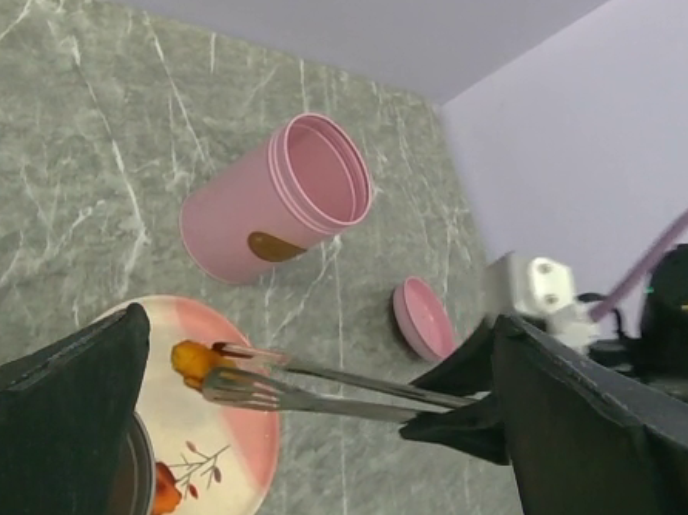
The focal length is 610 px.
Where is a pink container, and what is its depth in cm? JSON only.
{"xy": [298, 188], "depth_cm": 48.2}
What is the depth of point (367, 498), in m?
0.625
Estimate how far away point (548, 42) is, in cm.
99.4
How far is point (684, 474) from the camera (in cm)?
6.6
